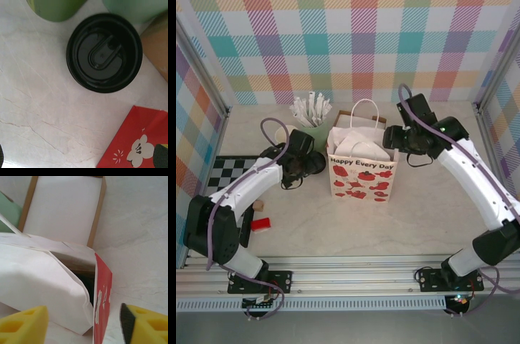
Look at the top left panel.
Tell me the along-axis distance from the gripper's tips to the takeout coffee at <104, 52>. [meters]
About 0.127 m
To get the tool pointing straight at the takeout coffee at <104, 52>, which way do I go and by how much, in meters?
Right by 0.034 m; up by 0.036 m
